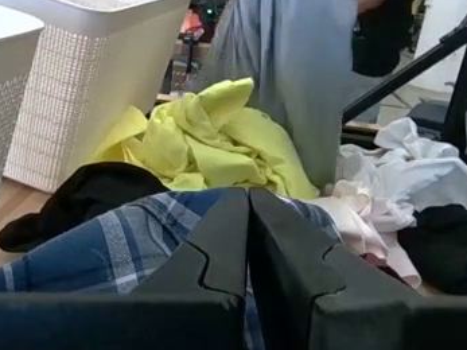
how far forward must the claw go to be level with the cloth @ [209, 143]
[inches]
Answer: About 13.7 in.
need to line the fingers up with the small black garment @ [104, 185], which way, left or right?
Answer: Left.
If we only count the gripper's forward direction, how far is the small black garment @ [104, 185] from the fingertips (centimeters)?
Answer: About 24.1 cm.
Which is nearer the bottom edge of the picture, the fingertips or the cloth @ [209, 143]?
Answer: The fingertips.
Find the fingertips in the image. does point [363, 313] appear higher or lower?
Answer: Lower.
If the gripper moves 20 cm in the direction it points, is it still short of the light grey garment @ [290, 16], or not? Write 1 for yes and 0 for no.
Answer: 1
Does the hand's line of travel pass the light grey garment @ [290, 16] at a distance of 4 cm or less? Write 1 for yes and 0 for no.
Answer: 0
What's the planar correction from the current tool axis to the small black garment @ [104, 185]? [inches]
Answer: 4.0 in left / 4.5 in down.
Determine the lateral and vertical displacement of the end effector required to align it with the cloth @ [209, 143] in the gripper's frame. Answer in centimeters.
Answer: 1.2 cm left / 11.7 cm down.
